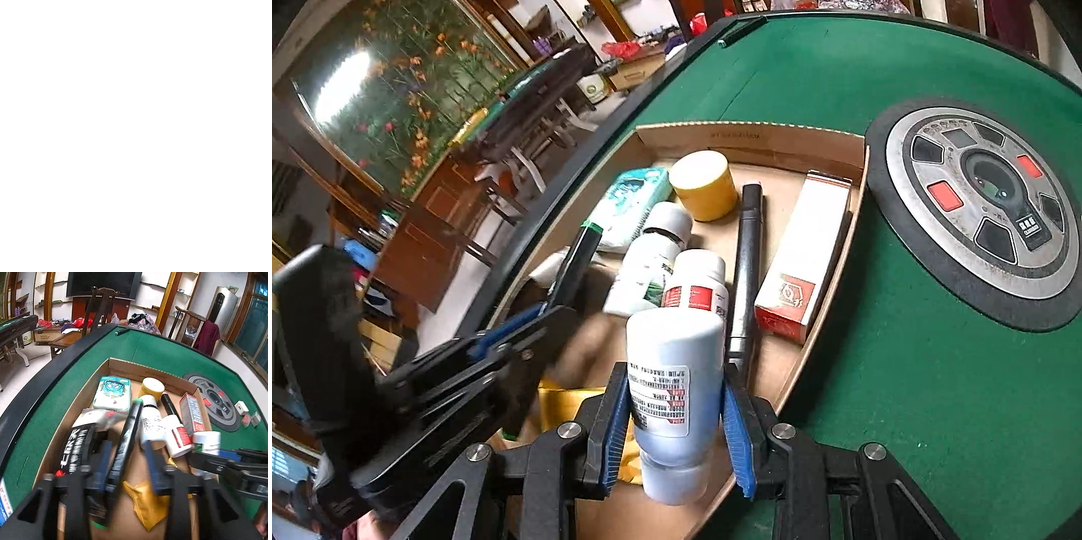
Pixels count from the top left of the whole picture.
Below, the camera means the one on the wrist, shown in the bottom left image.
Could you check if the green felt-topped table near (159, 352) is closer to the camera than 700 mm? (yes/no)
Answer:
Yes
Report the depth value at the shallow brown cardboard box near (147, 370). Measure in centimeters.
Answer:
24.8 cm
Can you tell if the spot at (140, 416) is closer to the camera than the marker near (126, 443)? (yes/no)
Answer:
No
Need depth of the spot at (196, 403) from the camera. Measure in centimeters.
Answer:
22.3 cm
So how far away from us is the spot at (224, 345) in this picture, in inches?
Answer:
59.3 in
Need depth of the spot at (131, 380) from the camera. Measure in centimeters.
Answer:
26.4 cm
